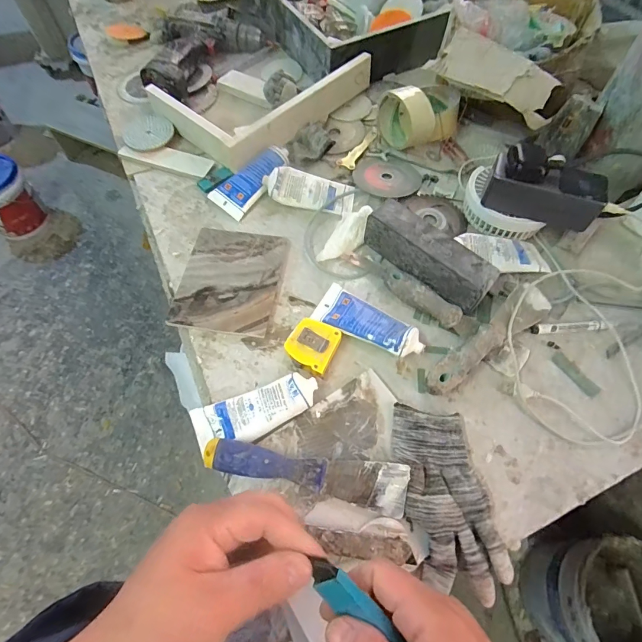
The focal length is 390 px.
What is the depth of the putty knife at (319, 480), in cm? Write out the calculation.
Edge pixels: (202, 457), (406, 491)
Physical size across the line of sight ≈ 19.7 cm
Size in pixels = √((406 − 202)² + (491 − 457)²) = 207 px
Depth = focal length × physical size / size in pixels = 390 × 19.7 / 207 = 37.1 cm
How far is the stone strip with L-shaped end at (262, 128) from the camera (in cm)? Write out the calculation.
Edge pixels: (150, 103), (371, 70)
Physical size across the line of sight ≈ 36.5 cm
Size in pixels = √((371 − 150)² + (103 − 70)²) = 223 px
Depth = focal length × physical size / size in pixels = 390 × 36.5 / 223 = 63.8 cm
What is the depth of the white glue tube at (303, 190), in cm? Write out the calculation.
Edge pixels: (265, 180), (352, 209)
Physical size across the line of sight ≈ 13.2 cm
Size in pixels = √((352 − 265)² + (209 − 180)²) = 92 px
Depth = focal length × physical size / size in pixels = 390 × 13.2 / 92 = 56.0 cm
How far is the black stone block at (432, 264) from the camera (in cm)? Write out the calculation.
Edge pixels: (370, 215), (486, 294)
Physical size across the line of sight ≈ 17.3 cm
Size in pixels = √((486 − 370)² + (294 − 215)²) = 140 px
Depth = focal length × physical size / size in pixels = 390 × 17.3 / 140 = 48.2 cm
